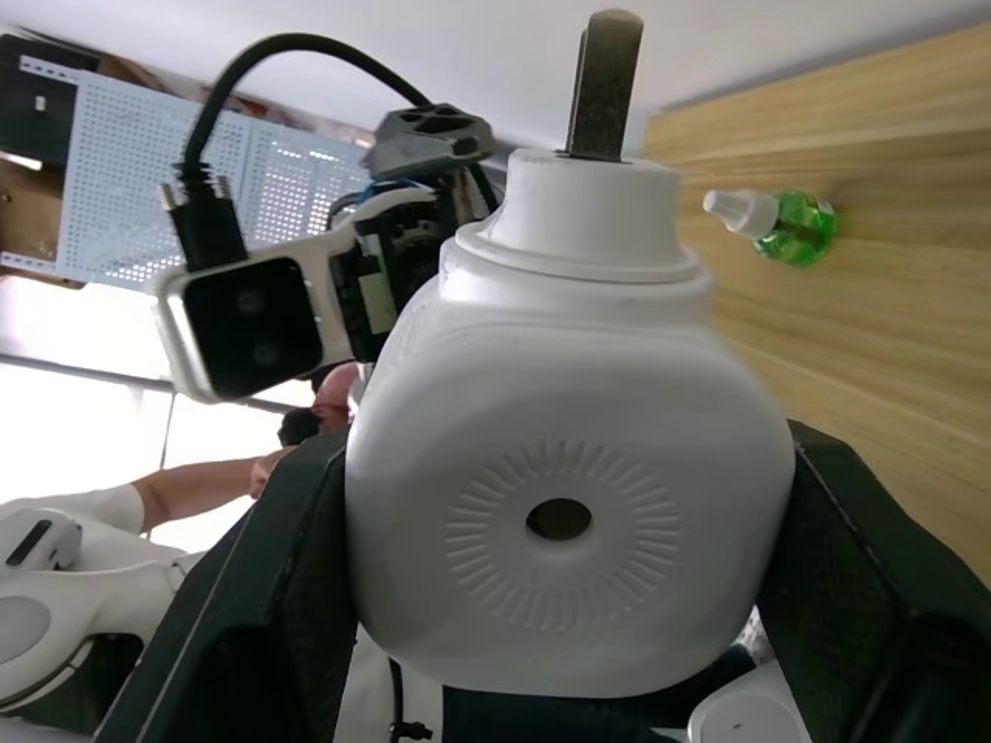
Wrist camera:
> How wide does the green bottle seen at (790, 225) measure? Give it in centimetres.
4 cm
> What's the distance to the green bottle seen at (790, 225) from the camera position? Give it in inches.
15 in
